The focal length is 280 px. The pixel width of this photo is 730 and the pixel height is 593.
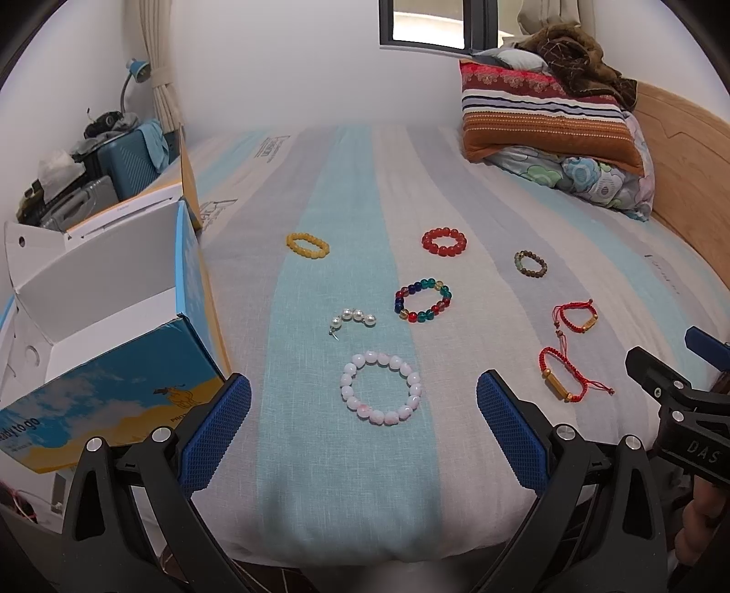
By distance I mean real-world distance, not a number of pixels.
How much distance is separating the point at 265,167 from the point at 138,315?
2.120ft

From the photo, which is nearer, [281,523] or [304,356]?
[281,523]

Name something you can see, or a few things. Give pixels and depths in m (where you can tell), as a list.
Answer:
- short white pearl strand (352, 316)
- open blue-and-yellow cardboard box (105, 338)
- pale pink round-bead bracelet (381, 388)
- striped bedsheet (351, 182): 0.624 m

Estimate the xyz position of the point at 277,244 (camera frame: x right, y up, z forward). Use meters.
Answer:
(-0.131, 0.086, 0.411)

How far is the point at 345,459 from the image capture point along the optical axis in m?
0.191

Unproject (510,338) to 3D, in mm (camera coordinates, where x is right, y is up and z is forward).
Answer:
(160, -41, 273)

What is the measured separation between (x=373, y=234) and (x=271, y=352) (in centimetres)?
25.1

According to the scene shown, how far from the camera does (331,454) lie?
19.4 cm

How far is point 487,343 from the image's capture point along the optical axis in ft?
0.885

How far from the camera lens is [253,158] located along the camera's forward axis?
831 millimetres

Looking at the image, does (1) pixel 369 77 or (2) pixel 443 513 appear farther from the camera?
(1) pixel 369 77

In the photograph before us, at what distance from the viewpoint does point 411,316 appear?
0.293m

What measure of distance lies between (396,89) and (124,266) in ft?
3.989

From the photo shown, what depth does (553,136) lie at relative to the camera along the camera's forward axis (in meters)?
0.612

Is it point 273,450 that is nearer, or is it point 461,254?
point 273,450

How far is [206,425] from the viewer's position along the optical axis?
2.80 inches

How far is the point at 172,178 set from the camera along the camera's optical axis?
0.740 meters

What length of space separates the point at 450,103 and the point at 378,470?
137.3 cm
